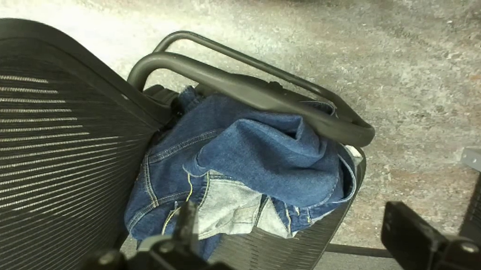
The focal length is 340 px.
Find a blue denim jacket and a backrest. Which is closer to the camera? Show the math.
Blue denim jacket: at (242, 160), depth ≈ 45.2 cm
Backrest: at (39, 126), depth ≈ 33.8 cm
Comparison: 33.8 < 45.2
Answer: backrest
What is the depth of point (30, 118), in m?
0.322
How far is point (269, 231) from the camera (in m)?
0.728
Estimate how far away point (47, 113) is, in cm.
33.7
